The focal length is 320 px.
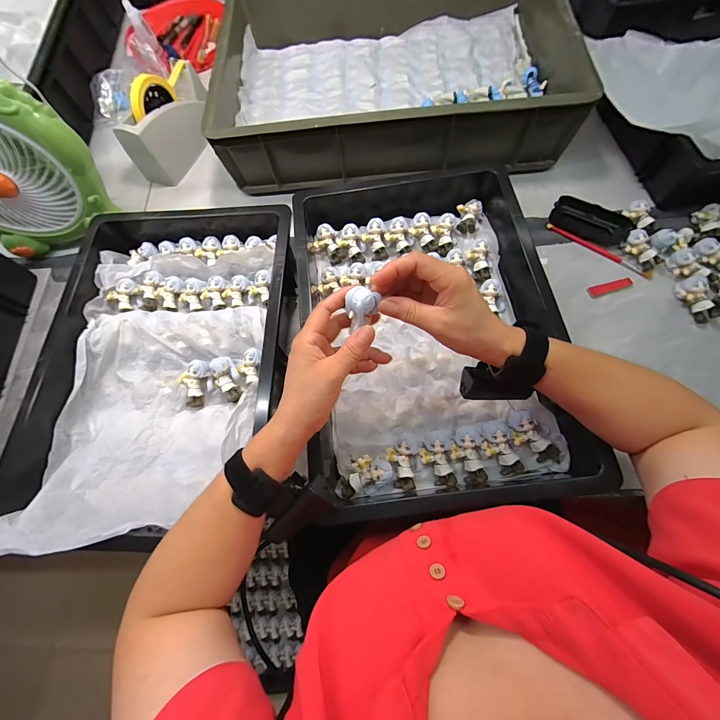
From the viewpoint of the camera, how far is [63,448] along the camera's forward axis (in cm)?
41.0

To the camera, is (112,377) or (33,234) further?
(33,234)

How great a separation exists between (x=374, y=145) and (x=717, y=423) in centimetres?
56.6

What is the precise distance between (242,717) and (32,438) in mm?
400

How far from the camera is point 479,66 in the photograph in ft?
1.94

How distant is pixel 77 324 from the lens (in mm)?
439

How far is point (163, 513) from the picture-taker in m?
0.36

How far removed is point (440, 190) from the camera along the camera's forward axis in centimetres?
51.3

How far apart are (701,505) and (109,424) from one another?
0.59 m

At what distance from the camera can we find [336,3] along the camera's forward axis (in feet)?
2.03

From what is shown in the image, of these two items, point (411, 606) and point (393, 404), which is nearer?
point (411, 606)

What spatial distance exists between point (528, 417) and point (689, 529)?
162 mm

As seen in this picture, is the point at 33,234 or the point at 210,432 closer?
the point at 210,432

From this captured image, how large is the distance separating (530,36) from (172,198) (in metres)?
0.72

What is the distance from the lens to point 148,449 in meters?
0.40

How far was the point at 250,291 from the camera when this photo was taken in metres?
0.46

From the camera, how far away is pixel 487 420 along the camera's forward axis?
1.300 ft

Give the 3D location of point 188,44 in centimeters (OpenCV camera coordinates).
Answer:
(-38.6, -70.9, 71.5)

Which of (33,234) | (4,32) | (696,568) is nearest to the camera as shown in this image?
(696,568)

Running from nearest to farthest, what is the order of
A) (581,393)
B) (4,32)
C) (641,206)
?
(581,393)
(641,206)
(4,32)

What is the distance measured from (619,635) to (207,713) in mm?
235

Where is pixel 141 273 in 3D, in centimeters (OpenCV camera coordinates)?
(-33.3, -13.2, 48.5)

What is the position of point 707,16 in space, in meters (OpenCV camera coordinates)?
(0.561, -0.556, 0.514)
